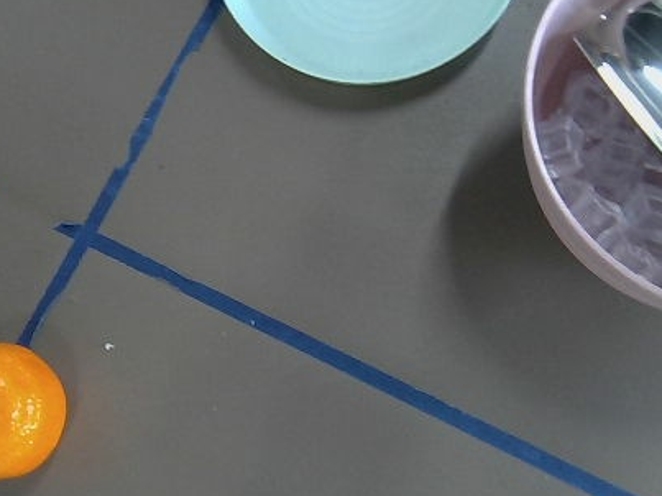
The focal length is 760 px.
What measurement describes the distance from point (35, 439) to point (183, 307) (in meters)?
0.107

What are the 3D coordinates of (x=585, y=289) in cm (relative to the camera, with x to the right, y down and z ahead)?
(14.1, 2.4, 42.7)

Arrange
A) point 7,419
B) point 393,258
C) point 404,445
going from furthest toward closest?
point 393,258
point 404,445
point 7,419

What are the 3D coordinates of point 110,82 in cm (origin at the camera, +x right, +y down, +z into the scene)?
(-13.5, -10.1, 46.9)

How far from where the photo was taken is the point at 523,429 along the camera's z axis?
1.340 feet

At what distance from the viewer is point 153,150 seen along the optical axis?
45.7 cm

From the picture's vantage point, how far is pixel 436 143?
452 mm

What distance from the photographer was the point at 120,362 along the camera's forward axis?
0.425m

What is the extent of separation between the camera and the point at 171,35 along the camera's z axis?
0.476 metres

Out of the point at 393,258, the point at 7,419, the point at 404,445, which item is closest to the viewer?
the point at 7,419

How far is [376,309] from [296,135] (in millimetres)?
115

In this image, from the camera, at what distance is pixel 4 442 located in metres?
0.366

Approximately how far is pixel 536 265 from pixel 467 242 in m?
0.040

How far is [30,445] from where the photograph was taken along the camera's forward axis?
0.375 meters

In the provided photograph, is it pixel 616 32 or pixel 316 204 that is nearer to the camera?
pixel 616 32

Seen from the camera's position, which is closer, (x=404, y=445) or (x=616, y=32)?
(x=616, y=32)

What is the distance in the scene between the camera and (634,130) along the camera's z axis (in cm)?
39.6

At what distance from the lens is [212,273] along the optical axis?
0.436 metres

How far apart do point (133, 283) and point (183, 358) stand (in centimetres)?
5.4

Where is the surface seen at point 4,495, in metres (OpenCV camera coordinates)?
(-0.182, 0.138, 0.408)

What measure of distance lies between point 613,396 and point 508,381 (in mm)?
56

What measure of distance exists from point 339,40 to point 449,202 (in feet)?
0.390

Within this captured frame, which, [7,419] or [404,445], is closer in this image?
[7,419]
